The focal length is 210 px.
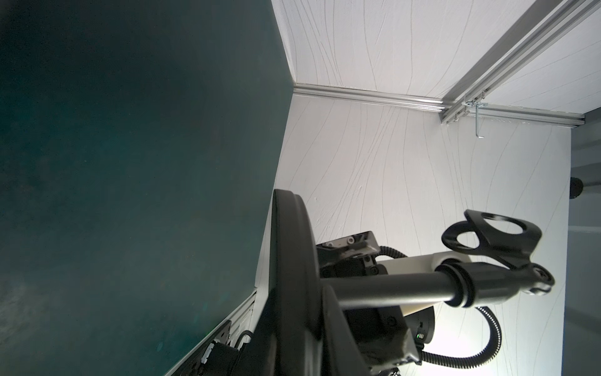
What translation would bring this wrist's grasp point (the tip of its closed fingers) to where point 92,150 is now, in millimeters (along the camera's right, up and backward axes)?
(-179, 78, -88)

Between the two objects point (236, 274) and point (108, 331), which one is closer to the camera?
point (108, 331)

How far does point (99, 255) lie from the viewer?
0.205 meters

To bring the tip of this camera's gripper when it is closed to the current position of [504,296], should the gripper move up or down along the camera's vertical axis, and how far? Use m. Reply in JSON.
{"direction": "down", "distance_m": 0.040}

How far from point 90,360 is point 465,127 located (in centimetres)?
104.1

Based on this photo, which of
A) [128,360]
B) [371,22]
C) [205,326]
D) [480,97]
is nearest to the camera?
[128,360]

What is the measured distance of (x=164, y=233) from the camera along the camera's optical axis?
0.282m

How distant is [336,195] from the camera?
0.759m

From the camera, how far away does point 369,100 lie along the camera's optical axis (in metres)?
0.796

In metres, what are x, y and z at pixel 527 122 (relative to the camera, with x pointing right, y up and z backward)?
(0.794, 0.198, -0.722)

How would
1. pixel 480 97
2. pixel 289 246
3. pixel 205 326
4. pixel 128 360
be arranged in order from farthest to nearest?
1. pixel 480 97
2. pixel 205 326
3. pixel 128 360
4. pixel 289 246

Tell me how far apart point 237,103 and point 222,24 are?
0.396 ft

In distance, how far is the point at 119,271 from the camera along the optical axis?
229 millimetres

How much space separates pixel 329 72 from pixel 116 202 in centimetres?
71.0

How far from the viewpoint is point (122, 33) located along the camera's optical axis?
189 millimetres

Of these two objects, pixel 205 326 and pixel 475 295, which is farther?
pixel 205 326

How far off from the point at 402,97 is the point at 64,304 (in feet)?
3.012

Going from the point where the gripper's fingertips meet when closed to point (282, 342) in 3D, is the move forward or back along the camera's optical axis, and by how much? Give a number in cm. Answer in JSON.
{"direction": "back", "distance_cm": 3.0}

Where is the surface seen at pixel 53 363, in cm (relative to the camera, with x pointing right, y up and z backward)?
(-21.4, -14.7, -18.4)

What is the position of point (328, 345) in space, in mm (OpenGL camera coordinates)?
(10, -47, -65)

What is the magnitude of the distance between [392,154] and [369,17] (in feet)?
1.361

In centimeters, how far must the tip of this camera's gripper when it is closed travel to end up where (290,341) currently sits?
3.0

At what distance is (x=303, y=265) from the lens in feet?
0.266

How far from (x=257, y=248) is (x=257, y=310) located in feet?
0.735

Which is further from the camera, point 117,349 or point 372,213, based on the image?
point 372,213

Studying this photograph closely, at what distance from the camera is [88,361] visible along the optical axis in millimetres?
213

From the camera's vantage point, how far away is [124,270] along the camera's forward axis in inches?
9.23
